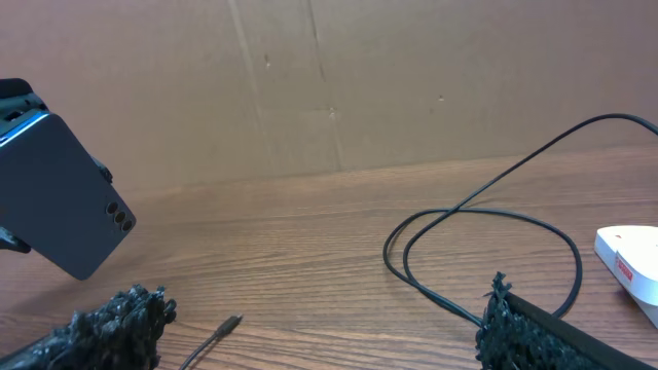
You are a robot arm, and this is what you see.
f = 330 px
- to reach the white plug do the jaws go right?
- Yes
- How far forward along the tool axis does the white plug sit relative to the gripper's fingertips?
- 18.4 cm
